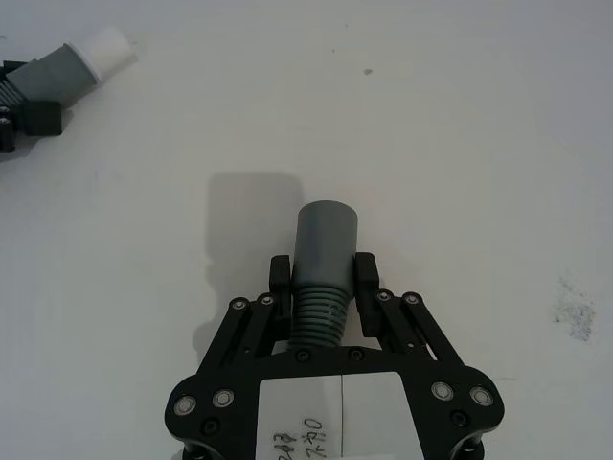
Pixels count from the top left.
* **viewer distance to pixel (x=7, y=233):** 7.4 inches
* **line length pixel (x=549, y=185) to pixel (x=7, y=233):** 11.1 inches
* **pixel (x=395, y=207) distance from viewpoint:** 7.6 inches
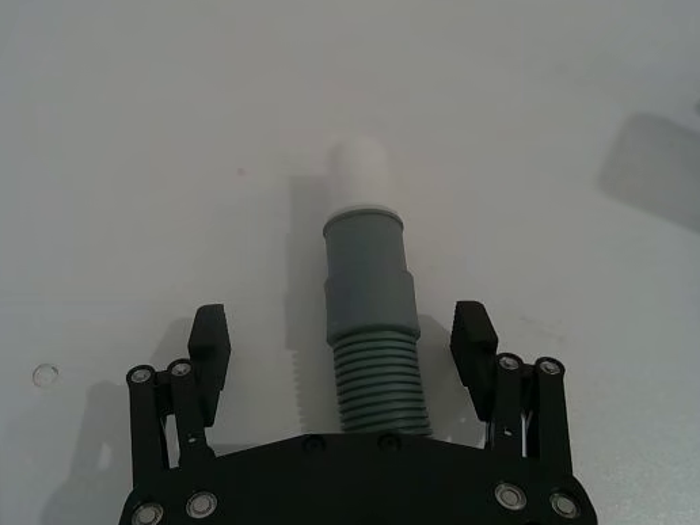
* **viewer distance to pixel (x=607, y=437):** 6.6 inches
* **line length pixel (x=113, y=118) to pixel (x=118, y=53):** 1.4 inches
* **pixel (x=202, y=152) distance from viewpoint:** 8.0 inches
